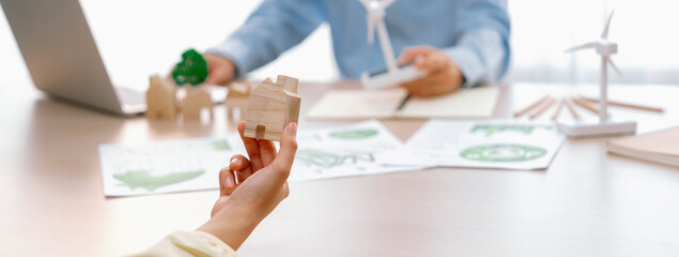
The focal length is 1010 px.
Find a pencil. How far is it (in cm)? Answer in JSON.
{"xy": [627, 105], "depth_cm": 152.1}
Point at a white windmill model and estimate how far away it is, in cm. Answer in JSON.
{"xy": [603, 86], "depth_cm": 134.8}
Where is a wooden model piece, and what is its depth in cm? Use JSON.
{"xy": [272, 108], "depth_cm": 99.3}
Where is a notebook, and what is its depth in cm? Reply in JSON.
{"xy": [412, 108], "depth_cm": 159.1}
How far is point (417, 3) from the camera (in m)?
2.036
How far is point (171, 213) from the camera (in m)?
1.135
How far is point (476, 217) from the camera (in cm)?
109.2
